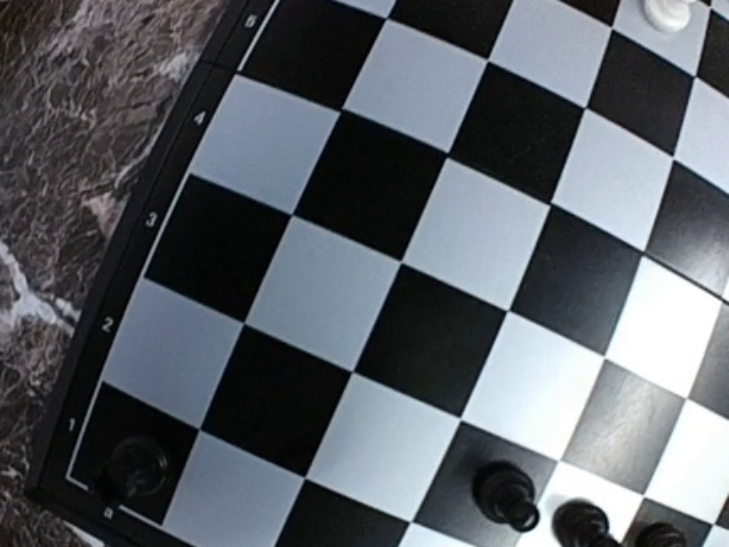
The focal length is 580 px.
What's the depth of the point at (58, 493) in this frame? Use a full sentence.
The distance from the camera to the point at (58, 493) is 146mm.

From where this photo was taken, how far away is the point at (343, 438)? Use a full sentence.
Measured from the camera, the point at (343, 438) is 149mm away.

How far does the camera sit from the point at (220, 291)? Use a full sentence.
Along the camera's viewing axis, the point at (220, 291) is 152mm out.

